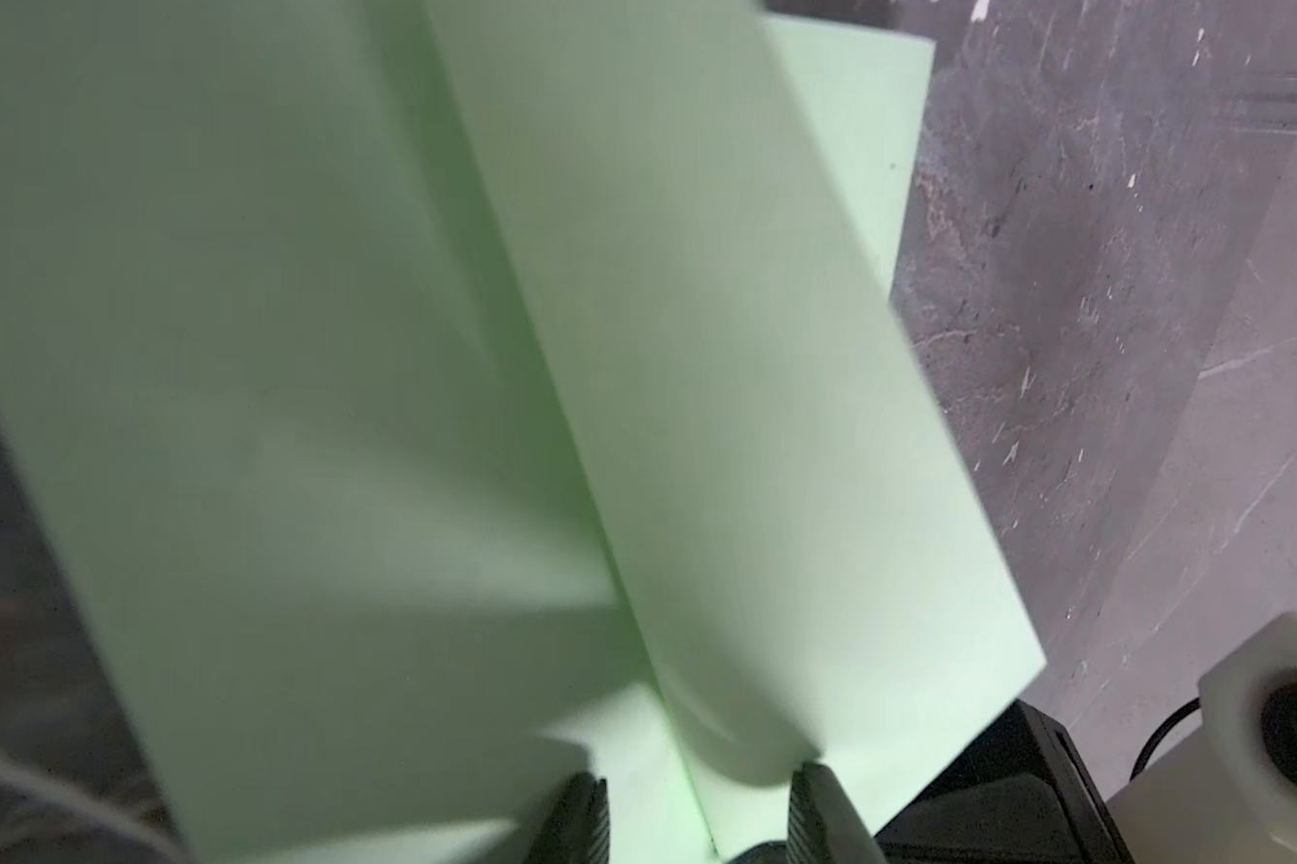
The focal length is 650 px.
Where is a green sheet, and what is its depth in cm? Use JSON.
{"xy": [184, 168], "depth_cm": 4.2}
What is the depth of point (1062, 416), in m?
0.240
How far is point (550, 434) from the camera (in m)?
0.070
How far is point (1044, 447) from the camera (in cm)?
23.6
